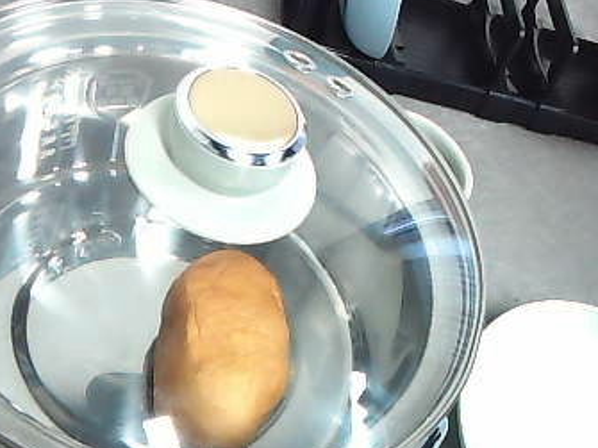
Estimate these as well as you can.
**Question:** Which sits in front relative to the camera, pixel x=475, y=34 or the potato near x=222, y=348?
**Answer:** the potato near x=222, y=348

**Question:** Which sits in front relative to the camera, pixel x=315, y=372 or pixel x=154, y=149?
**Answer:** pixel x=154, y=149

**Question:** Which sits in front relative to the camera, pixel x=236, y=186 or pixel x=575, y=140?
**Answer:** pixel x=236, y=186

**Question:** Say how far pixel x=154, y=149 is from the potato near x=222, y=348.
**Answer:** around 8.9 cm

**Question:** How far is it from pixel x=448, y=216 over to pixel x=575, y=140?
**Answer:** around 35.6 cm

**Question:** Could you work out the distance between pixel x=315, y=372 and pixel x=357, y=159?
**Answer:** around 10.8 cm

**Question:** How far is pixel x=475, y=34 to pixel x=236, y=186?
**Answer:** around 47.6 cm

**Question:** Quick one: depth of pixel x=448, y=216?
**Answer:** around 37.6 cm

